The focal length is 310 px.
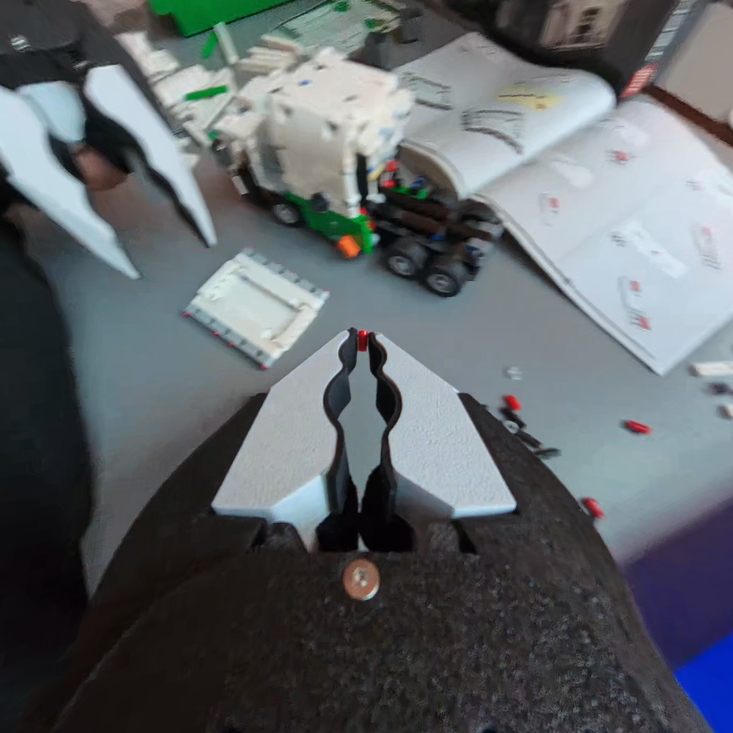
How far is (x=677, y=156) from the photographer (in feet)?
0.808

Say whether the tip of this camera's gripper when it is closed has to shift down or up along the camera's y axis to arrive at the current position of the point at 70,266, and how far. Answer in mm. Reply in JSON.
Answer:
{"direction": "up", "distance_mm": 72}

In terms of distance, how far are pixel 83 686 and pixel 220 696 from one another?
0.065 ft

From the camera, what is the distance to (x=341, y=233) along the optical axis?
9.12 inches

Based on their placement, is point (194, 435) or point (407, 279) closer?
point (194, 435)

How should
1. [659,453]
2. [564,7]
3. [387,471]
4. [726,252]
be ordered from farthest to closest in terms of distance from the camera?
[564,7] → [726,252] → [659,453] → [387,471]

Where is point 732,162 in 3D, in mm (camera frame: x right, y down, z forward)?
(309, -172, 260)

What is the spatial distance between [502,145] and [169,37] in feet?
1.499

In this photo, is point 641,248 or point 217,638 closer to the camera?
point 217,638

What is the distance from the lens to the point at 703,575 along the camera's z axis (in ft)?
0.531

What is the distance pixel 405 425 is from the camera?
0.276ft

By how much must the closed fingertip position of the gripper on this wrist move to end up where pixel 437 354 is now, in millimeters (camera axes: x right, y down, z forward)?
(51, 7, 65)

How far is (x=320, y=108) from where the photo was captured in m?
0.168

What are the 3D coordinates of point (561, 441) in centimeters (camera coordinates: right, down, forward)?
(12.1, 4.6, 19.1)

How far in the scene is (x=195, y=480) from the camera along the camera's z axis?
0.227ft

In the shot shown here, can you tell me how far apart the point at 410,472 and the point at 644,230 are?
28.9cm

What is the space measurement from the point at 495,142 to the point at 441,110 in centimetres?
8.1

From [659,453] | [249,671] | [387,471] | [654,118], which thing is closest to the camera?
[249,671]

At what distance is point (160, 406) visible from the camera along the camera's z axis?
21.7 centimetres

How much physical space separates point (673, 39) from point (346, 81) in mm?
305

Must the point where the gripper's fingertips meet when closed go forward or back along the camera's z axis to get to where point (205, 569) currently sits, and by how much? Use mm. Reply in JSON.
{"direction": "back", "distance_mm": 98}

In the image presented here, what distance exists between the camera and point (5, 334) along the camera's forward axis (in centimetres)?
19.7

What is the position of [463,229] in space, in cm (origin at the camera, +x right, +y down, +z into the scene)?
(6.7, -9.5, 21.2)

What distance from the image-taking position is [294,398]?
9.4 cm

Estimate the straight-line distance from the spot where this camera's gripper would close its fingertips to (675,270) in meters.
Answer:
0.244

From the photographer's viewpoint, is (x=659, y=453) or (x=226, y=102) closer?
(x=659, y=453)
